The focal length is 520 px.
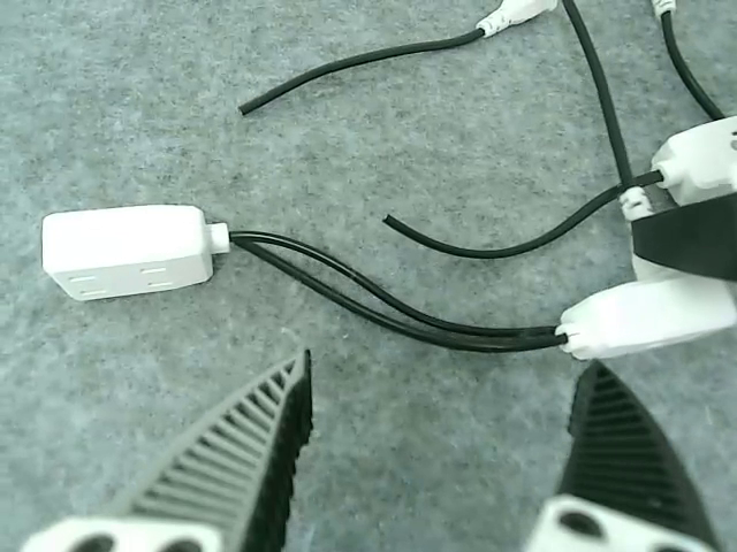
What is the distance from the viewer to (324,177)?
0.22 m

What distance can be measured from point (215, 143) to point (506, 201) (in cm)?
12.7

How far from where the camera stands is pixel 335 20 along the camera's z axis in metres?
0.26

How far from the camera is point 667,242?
16.1 centimetres

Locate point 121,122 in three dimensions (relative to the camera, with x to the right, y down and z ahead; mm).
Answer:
(-105, -66, 224)

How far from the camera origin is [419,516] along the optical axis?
166mm

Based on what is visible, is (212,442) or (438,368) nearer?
(212,442)

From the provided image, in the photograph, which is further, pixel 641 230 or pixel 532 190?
pixel 532 190

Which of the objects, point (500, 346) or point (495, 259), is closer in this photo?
point (500, 346)

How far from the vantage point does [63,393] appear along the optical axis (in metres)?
0.17

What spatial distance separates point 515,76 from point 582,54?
0.04 meters

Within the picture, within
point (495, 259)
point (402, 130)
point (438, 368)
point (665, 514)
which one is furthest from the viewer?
point (402, 130)

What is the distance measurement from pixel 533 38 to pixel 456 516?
231 millimetres

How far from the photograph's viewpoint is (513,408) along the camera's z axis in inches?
7.24

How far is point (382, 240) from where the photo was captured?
209mm

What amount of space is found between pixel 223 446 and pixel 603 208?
193 mm

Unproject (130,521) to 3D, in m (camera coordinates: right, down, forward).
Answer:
(-0.034, 0.035, 0.074)

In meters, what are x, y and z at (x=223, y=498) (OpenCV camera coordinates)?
(-0.022, 0.034, 0.081)

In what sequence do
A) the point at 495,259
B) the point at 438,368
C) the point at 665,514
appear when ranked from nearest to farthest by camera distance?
the point at 665,514
the point at 438,368
the point at 495,259

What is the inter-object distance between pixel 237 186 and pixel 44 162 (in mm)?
78

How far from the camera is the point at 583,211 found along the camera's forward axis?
217mm

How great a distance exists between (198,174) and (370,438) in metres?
0.13

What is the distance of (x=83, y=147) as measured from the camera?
0.22 metres
